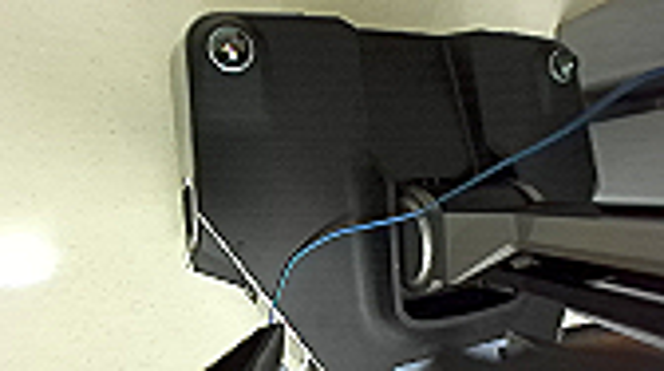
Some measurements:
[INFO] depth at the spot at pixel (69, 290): 0.62 meters.
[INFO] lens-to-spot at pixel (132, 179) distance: 0.65 meters.
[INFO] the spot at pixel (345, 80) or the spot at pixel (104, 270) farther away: The spot at pixel (104, 270).
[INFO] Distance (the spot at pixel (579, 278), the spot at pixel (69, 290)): 0.73 meters.
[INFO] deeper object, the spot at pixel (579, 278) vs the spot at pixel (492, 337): The spot at pixel (492, 337).
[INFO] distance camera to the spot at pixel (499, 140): 0.55 meters.
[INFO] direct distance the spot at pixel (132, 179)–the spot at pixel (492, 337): 0.64 meters.
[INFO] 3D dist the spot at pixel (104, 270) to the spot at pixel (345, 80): 0.53 meters.
